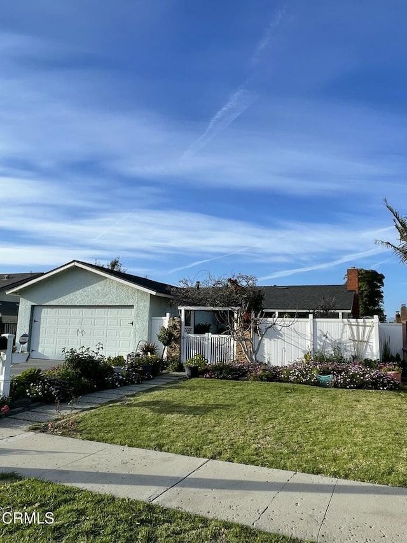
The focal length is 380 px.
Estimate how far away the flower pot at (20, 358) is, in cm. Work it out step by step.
Endpoints: (12, 358), (27, 358)
Physical size ≈ 35.9 cm
Size in the image = 27 - 12 = 15 px
Depth = focal length * physical size / size in the image = 380 * 35.9 / 15 = 909.5 cm
